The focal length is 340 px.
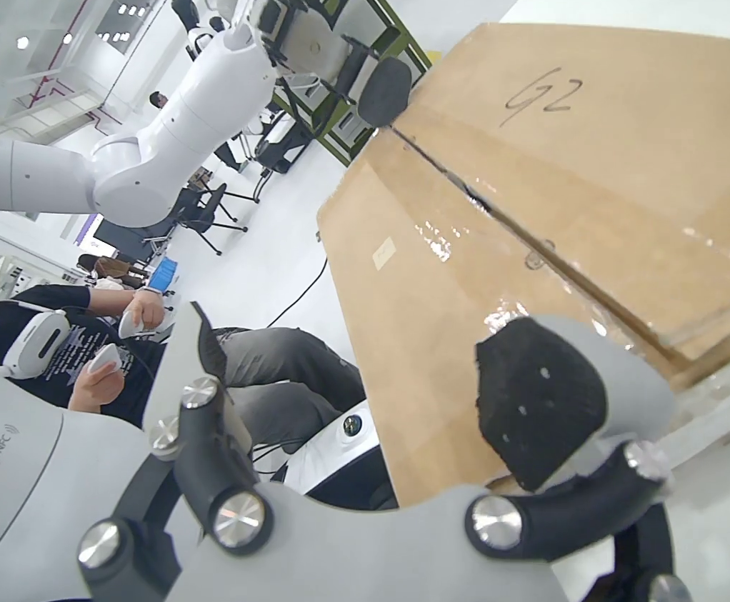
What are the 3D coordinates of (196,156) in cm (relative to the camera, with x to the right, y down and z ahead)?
(-22.6, -18.9, 44.7)

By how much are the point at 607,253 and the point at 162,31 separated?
662.1 cm

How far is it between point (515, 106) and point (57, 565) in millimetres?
492

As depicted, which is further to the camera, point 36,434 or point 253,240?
point 253,240

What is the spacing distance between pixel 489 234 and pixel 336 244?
0.161 m

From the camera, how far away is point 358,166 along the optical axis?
13.55 inches

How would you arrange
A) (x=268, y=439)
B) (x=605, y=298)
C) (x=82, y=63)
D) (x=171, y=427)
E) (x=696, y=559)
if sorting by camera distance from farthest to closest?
(x=82, y=63) → (x=268, y=439) → (x=696, y=559) → (x=605, y=298) → (x=171, y=427)

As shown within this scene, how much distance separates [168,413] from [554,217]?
15.7 cm

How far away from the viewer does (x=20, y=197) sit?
40.1cm

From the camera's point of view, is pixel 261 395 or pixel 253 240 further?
pixel 253 240

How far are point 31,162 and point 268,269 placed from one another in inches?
84.33

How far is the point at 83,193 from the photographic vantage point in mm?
433

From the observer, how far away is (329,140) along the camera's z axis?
1.733 meters

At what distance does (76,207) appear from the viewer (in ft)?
1.441

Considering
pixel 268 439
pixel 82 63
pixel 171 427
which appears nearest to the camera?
pixel 171 427

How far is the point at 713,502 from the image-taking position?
177mm

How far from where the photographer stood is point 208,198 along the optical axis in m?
3.687

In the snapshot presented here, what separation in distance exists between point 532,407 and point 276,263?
8.281 feet

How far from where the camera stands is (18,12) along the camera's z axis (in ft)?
11.819

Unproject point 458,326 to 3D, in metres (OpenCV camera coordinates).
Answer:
(0.044, 0.014, 0.168)

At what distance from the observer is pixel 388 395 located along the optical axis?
18.5 centimetres

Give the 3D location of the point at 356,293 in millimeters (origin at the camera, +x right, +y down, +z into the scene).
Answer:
(-10, -4, 249)

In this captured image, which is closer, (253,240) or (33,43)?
(253,240)
